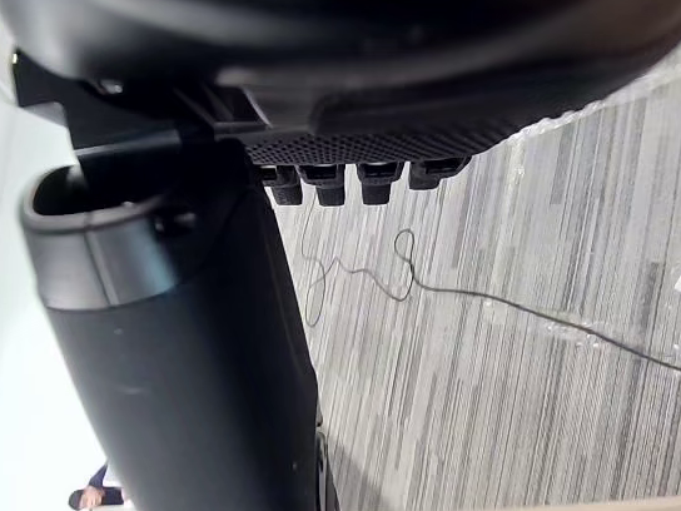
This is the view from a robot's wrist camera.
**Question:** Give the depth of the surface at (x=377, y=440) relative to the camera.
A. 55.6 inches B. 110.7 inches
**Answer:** A.

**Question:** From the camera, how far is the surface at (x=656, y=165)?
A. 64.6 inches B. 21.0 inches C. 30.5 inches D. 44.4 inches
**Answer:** C.

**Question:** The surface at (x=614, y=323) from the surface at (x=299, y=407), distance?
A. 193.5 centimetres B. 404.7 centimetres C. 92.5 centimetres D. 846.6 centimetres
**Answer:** C.

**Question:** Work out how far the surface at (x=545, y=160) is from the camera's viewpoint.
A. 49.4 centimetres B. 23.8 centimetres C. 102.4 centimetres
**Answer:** C.

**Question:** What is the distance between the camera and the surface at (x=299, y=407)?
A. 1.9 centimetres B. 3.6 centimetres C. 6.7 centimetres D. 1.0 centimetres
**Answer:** C.

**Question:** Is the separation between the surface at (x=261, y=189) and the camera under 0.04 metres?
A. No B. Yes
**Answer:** A.

